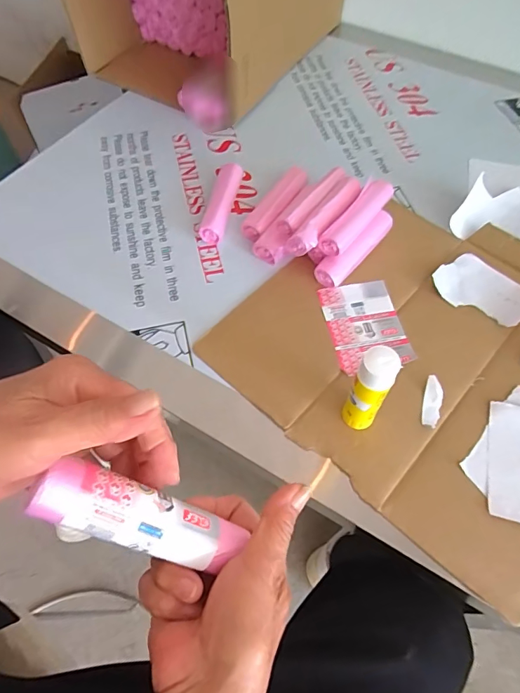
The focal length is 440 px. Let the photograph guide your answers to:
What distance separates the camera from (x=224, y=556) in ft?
0.79

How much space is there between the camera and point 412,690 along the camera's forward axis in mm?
294

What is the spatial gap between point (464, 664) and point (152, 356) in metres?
0.37

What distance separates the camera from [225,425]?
1.357 ft

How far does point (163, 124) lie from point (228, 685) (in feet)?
2.18

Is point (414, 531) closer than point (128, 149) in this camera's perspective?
Yes

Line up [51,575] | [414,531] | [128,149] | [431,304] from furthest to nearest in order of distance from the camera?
[51,575]
[128,149]
[431,304]
[414,531]

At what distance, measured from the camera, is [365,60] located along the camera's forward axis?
28.78 inches

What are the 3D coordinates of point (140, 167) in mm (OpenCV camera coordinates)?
(-160, -239, 598)

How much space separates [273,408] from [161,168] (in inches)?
14.78

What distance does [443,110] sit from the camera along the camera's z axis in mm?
661

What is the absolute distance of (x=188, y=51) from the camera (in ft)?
2.38

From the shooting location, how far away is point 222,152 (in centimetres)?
61.4

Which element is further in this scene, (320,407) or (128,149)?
(128,149)

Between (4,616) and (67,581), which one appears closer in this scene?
(4,616)

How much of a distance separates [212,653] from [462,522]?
0.25 metres

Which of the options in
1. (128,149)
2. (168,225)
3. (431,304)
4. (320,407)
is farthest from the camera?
(128,149)

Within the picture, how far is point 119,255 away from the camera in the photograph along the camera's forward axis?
1.713ft

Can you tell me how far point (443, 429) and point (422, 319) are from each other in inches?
4.86

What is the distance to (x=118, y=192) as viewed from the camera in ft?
1.88

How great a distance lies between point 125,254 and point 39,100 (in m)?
0.78

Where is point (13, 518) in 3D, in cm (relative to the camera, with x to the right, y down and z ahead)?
(-42.2, 29.5, 76.4)

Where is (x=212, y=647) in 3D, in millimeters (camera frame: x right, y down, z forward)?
(-22, 140, 206)
